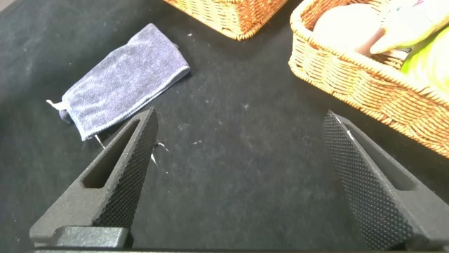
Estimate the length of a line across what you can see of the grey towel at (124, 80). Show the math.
Physical span ≈ 17.0 cm
Endpoints: (73, 120), (173, 44)
Span in pixels = √((173 − 73)² + (120 − 44)²) = 126 px
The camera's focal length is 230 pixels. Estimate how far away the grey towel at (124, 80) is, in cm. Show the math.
Depth = focal length × physical span ÷ span in pixels = 230 × 17.0 ÷ 126 = 31.0 cm
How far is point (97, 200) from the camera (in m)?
0.07
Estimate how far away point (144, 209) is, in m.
0.25
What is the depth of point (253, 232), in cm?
21.9
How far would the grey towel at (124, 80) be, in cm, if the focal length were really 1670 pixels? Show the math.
Depth = focal length × physical span ÷ span in pixels = 1670 × 17.0 ÷ 126 = 225.3 cm
